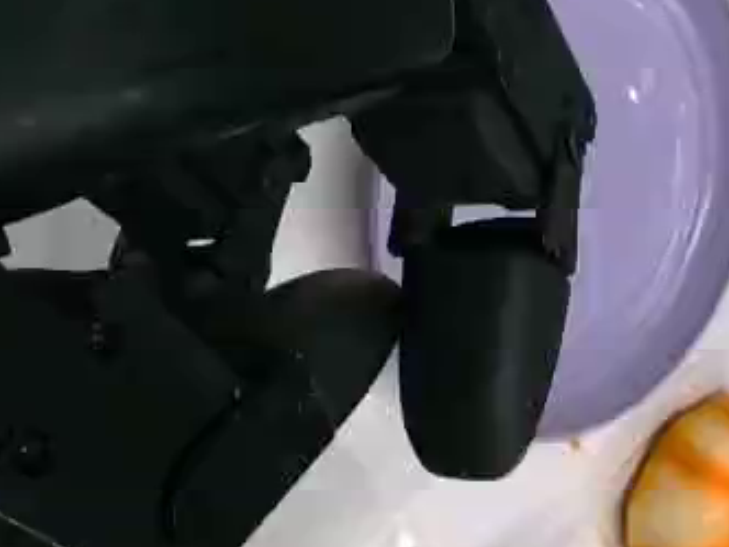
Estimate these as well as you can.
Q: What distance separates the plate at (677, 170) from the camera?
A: about 14 in
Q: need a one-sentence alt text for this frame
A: Black robot gripper fingers over a white surface, with a round dish and an orange-and-yellow item partly in view.
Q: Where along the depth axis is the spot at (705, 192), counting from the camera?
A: about 15 in
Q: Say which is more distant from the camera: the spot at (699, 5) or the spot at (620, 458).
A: the spot at (620, 458)
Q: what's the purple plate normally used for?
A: Serving or holding food
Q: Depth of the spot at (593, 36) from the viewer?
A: about 13 in
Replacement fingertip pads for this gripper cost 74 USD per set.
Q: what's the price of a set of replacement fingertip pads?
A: 74 USD
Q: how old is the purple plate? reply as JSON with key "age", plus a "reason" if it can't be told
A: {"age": null, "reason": "can't tell its age from a photo"}
